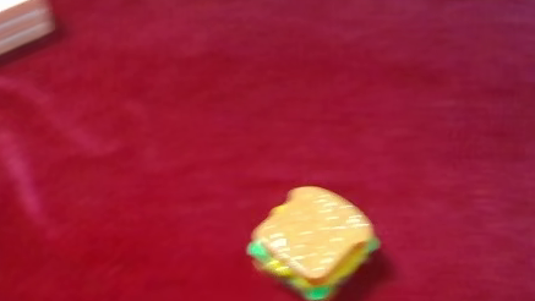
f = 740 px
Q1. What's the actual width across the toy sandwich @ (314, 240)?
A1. I'd say 55 mm.

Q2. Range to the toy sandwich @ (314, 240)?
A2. Somewhere near 405 mm.

